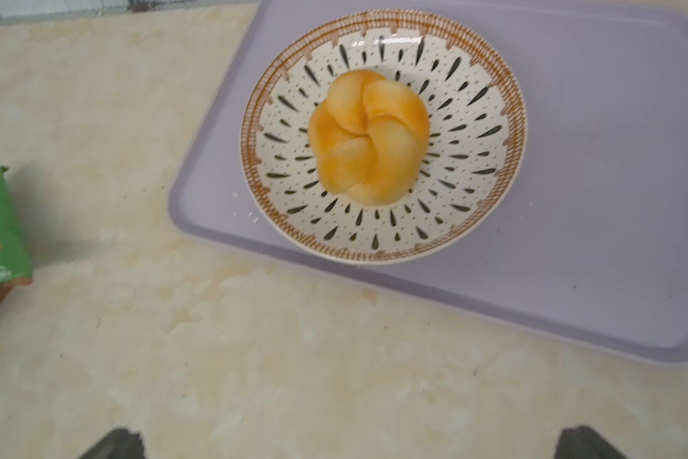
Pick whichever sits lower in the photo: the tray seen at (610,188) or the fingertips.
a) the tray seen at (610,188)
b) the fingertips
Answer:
b
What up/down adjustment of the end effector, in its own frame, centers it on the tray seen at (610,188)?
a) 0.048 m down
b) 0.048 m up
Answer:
a
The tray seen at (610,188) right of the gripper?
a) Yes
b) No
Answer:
a
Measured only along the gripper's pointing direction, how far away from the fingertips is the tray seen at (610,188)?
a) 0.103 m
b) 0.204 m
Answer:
b
